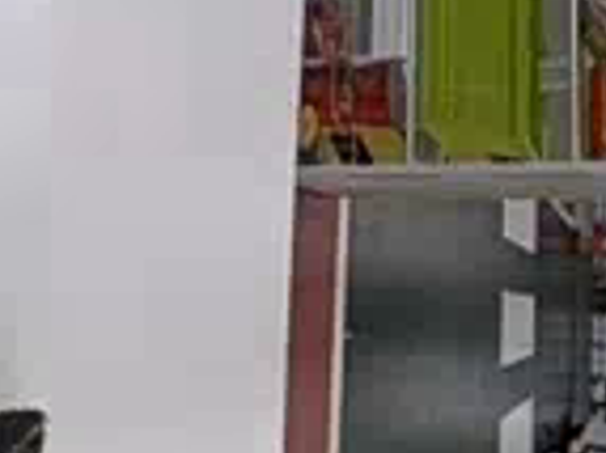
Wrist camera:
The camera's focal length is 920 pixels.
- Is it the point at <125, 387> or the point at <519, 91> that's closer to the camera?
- The point at <125, 387>
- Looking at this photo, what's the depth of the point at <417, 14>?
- Around 1.59 m
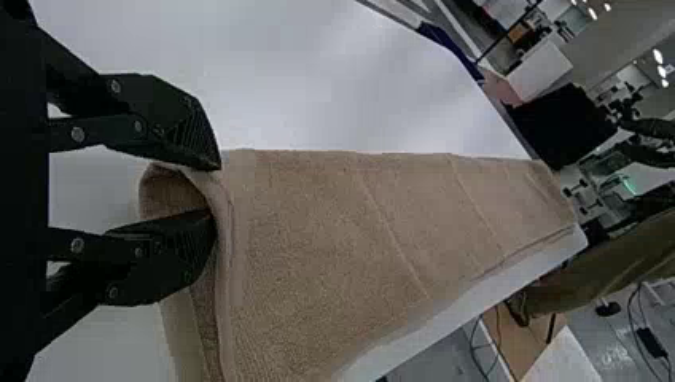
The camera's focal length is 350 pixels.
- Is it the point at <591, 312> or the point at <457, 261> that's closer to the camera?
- The point at <457, 261>
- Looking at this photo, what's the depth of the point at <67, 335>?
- Around 0.15 m
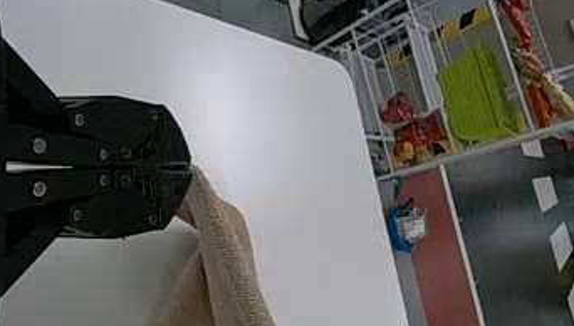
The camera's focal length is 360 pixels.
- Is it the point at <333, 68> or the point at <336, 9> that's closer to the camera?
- The point at <333, 68>
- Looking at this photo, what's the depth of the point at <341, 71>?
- Around 0.61 m
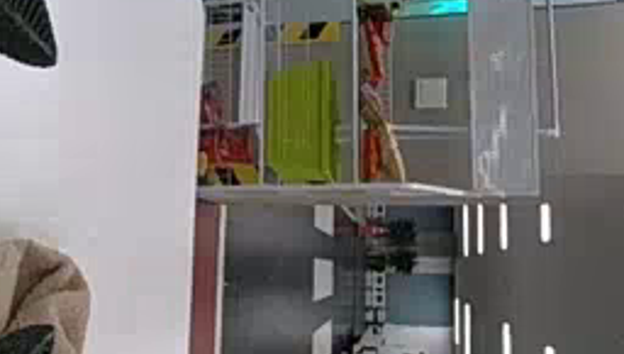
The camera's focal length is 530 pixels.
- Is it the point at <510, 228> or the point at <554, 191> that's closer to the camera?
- The point at <554, 191>
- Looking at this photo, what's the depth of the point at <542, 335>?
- Around 6.57 m
